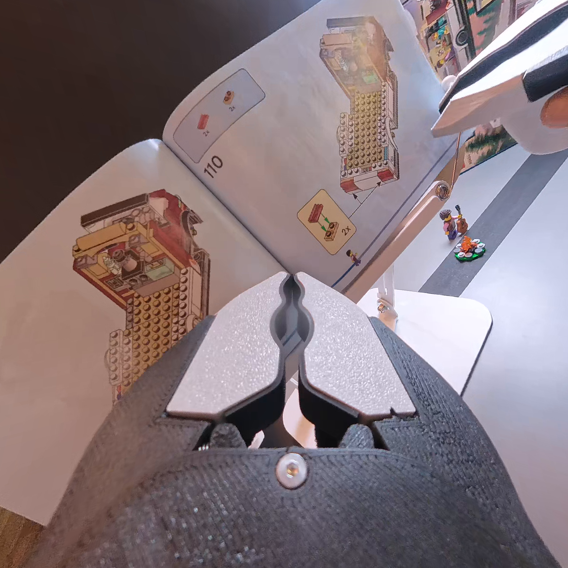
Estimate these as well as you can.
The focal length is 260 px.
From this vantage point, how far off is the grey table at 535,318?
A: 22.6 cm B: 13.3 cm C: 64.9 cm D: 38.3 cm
A

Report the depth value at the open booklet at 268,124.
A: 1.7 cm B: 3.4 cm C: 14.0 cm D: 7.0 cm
C

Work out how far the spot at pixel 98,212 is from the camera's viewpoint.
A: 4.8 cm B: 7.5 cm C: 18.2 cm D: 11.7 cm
D

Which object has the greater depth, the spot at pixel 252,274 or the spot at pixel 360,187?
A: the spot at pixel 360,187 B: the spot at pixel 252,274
A

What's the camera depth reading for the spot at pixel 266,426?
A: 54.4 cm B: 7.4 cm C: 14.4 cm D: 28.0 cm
B

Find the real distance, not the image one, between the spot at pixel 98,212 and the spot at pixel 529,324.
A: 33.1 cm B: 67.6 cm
A

